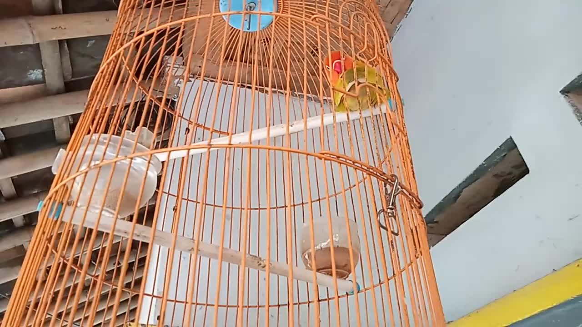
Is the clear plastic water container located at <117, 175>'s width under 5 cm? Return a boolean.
false
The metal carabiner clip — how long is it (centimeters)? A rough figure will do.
5 cm
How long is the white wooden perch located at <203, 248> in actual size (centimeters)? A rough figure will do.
30 cm
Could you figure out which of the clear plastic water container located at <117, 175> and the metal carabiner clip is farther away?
the clear plastic water container
